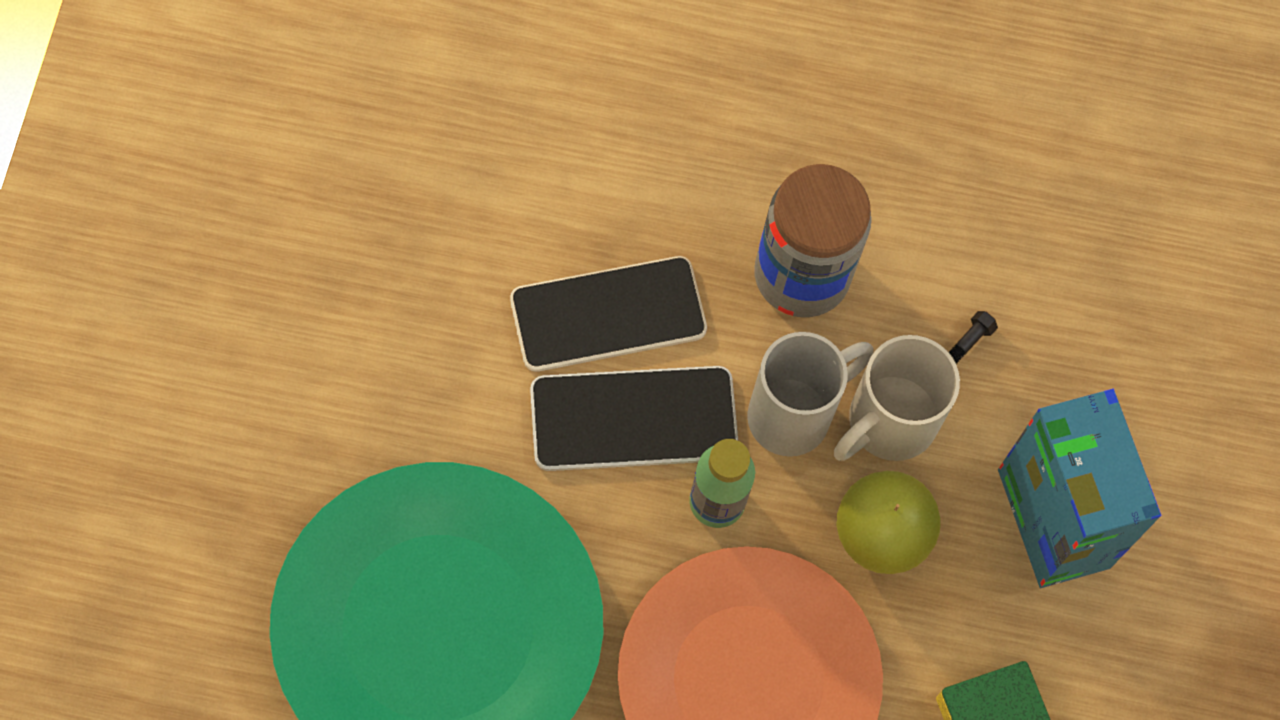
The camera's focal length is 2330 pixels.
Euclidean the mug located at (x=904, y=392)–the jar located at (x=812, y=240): 0.18 m
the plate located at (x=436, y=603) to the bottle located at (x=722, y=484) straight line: 0.24 m
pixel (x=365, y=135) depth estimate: 1.92 m
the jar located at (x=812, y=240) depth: 1.76 m
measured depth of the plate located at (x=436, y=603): 1.79 m
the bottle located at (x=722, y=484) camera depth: 1.74 m
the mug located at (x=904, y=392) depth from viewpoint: 1.87 m
